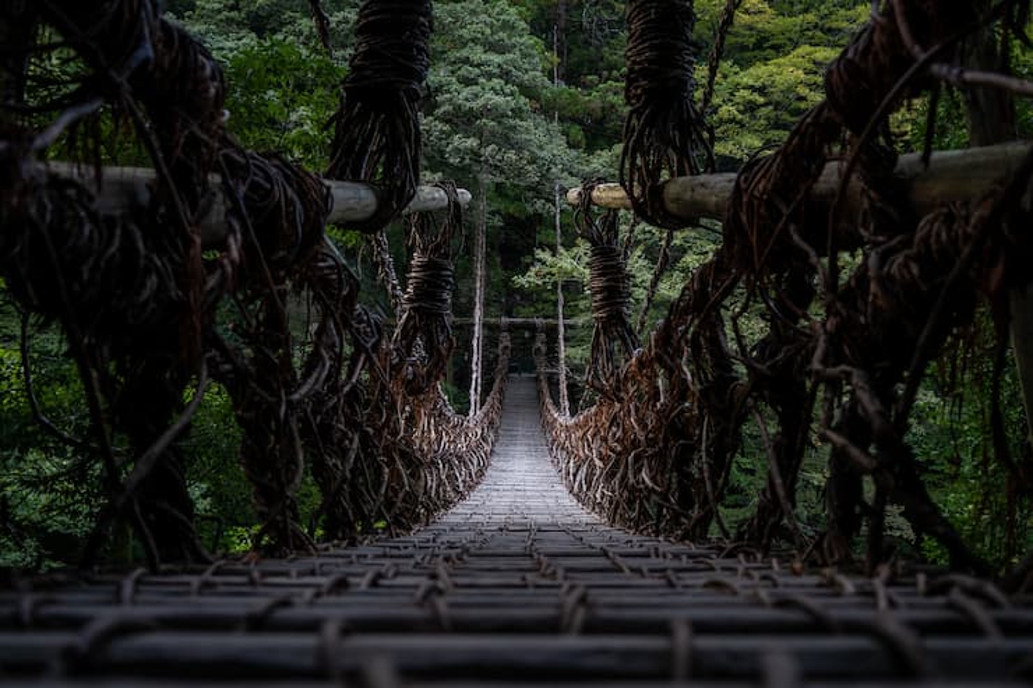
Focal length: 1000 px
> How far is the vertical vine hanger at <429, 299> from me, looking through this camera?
5.0 meters
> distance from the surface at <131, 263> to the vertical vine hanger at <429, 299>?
2.6 meters
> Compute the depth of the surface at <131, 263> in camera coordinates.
2.4 meters
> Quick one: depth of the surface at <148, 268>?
2.4 meters
